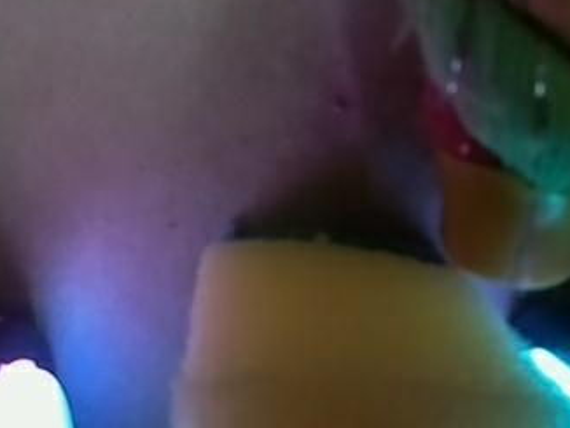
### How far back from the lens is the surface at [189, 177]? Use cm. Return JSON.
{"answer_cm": 7.1}

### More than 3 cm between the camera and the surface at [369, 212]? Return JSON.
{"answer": true}

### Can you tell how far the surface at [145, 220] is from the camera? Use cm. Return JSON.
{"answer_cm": 7.3}

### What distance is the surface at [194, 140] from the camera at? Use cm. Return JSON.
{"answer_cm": 7.0}

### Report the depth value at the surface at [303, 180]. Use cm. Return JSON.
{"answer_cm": 7.1}

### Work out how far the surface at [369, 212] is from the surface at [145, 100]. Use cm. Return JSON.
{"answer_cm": 3.0}

